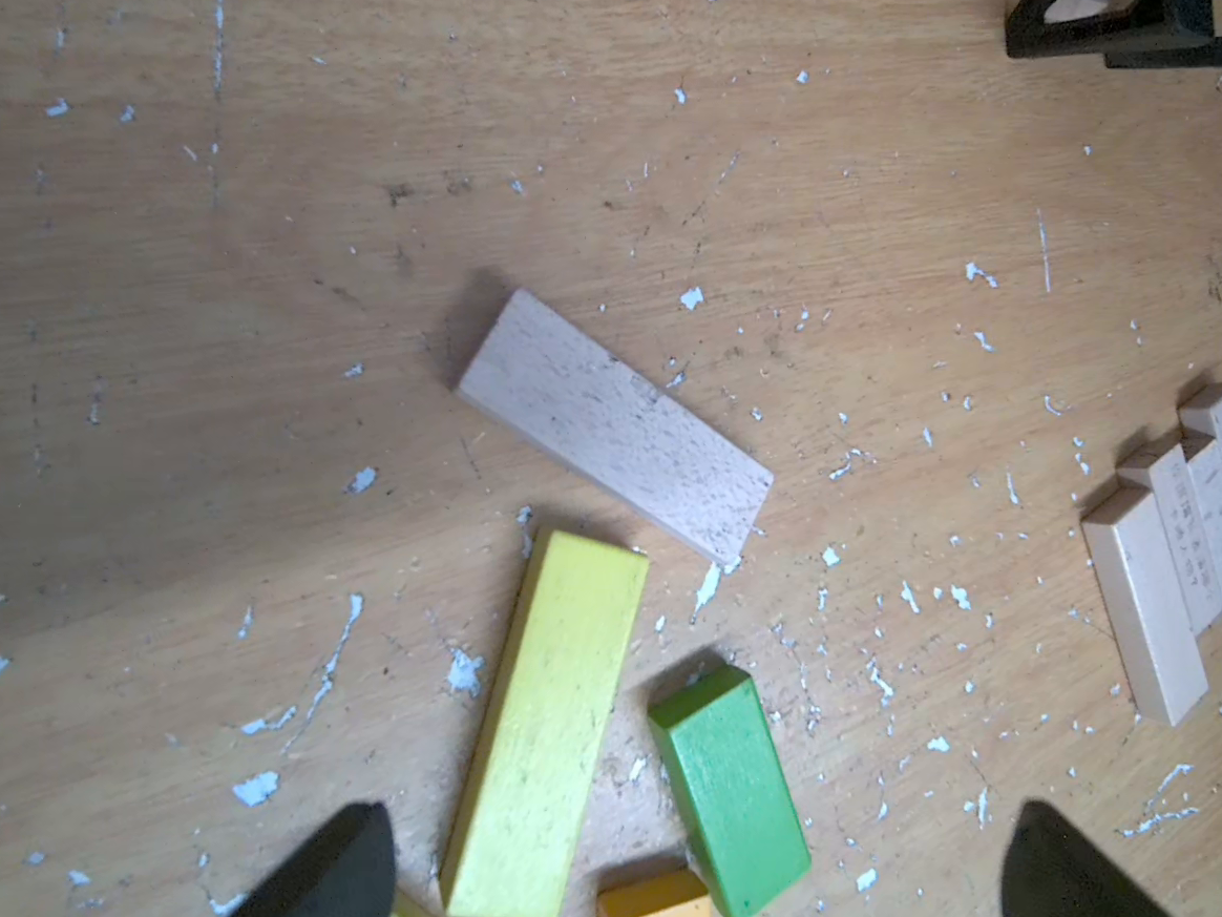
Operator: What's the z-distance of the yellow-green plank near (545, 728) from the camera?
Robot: 0.179 m
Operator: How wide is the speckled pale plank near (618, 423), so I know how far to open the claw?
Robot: 0.029 m
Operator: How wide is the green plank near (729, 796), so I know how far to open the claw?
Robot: 0.032 m
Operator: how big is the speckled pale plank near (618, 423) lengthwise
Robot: 0.089 m
